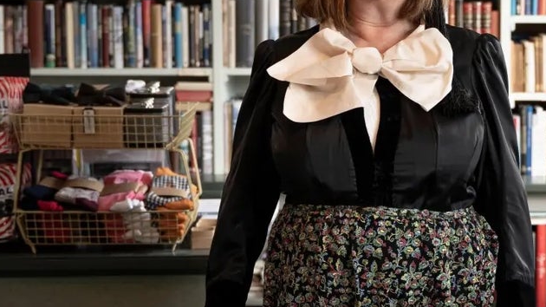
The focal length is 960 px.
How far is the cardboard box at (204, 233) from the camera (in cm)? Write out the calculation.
Edge pixels: (203, 216), (203, 249)
Physical size ≈ 8.6 cm
Apparent size = 249 - 216 = 33 px
Distance from the camera = focal length * physical size / apparent size = 960 * 8.6 / 33 = 250.2 cm
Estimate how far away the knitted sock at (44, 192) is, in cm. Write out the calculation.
Edge pixels: (20, 207), (63, 180)
Physical size ≈ 12.9 cm
Apparent size = sqrt((63 - 20)^2 + (207 - 180)^2) = 51 px
Distance from the camera = focal length * physical size / apparent size = 960 * 12.9 / 51 = 242.8 cm
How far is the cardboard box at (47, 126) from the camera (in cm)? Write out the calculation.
Edge pixels: (19, 126), (72, 126)
Physical size ≈ 13.2 cm
Apparent size = 72 - 19 = 53 px
Distance from the camera = focal length * physical size / apparent size = 960 * 13.2 / 53 = 239.1 cm
